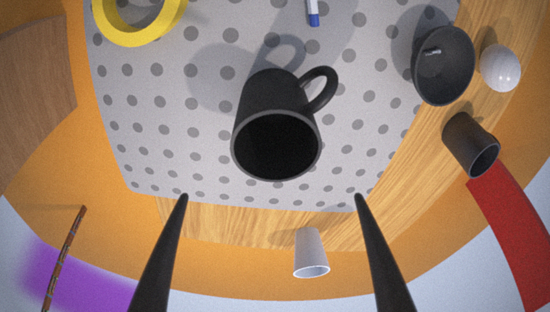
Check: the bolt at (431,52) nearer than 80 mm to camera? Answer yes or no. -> No.
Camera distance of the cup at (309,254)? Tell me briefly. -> Along the camera's viewing axis, the cup at (309,254) is 37 cm out.
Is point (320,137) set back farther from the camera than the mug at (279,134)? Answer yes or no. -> No.
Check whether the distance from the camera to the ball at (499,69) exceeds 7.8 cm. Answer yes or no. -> Yes.
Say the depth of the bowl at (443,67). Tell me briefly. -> From the viewpoint of this photo, the bowl at (443,67) is 20 cm away.
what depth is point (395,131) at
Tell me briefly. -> Measured from the camera, point (395,131) is 28 cm away.
